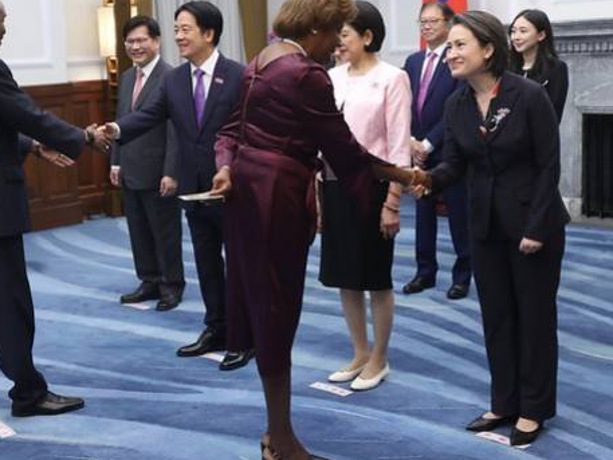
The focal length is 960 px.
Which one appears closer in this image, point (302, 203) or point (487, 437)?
point (302, 203)

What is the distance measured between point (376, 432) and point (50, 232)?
4.95 meters

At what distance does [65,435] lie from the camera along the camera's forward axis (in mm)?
3662

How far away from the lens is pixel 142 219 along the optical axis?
5.50 m

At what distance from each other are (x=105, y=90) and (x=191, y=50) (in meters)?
4.36

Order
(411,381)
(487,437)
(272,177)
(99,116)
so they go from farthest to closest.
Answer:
(99,116)
(411,381)
(487,437)
(272,177)

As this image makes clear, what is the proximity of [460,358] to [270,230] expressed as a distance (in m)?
1.78

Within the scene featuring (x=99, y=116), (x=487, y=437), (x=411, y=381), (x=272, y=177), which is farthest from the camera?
(x=99, y=116)

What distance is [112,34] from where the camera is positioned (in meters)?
8.20

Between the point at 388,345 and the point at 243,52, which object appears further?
the point at 243,52

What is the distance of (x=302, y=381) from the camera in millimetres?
4119

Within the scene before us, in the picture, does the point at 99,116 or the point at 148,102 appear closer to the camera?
the point at 148,102

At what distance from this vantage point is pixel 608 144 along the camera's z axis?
7360 mm

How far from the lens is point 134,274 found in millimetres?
6363

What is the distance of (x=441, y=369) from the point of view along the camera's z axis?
4.20m

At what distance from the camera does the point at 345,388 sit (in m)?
4.01

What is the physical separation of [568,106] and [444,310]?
3.00 m

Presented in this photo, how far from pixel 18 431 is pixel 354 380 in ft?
4.41

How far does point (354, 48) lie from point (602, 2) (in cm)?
405

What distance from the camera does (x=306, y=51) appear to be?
2924 millimetres

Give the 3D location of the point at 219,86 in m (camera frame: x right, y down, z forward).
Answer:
(-0.39, -0.64, 4.27)

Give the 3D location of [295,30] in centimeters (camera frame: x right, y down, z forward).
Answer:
(-3, -61, 289)

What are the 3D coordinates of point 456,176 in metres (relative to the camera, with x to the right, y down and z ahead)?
(0.53, -0.19, 3.34)
